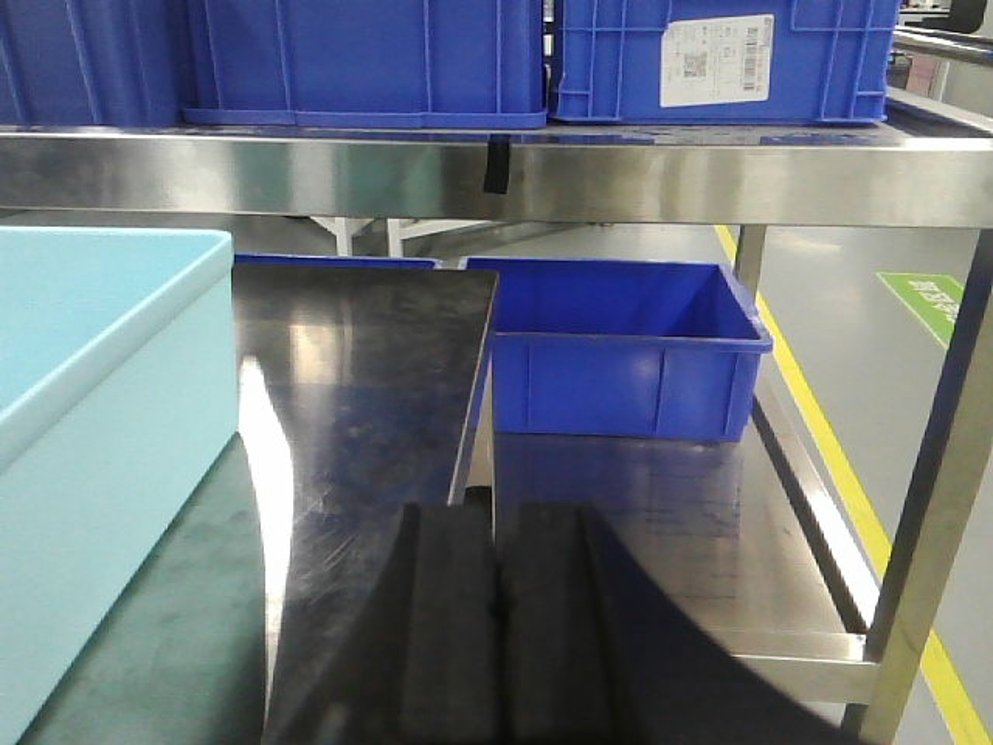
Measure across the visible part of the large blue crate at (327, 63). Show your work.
Actual size ≈ 31.8 cm
Endpoints: (196, 63), (540, 63)
Apparent size = 540 - 196 = 344 px
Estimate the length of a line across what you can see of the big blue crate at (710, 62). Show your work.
Actual size ≈ 29.7 cm
Endpoints: (553, 62), (886, 62)
Apparent size = 886 - 553 = 333 px
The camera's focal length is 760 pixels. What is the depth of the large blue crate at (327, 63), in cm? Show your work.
Distance = focal length * actual size / apparent size = 760 * 31.8 / 344 = 70.3 cm
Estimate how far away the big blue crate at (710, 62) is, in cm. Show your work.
Distance = focal length * actual size / apparent size = 760 * 29.7 / 333 = 67.8 cm
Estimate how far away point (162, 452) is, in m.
0.305
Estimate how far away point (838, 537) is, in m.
0.913
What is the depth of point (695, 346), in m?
1.044
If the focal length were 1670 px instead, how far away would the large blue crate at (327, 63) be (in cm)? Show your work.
Distance = focal length * actual size / apparent size = 1670 * 31.8 / 344 = 154.4 cm
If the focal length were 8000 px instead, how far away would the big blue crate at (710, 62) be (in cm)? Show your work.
Distance = focal length * actual size / apparent size = 8000 * 29.7 / 333 = 713.5 cm
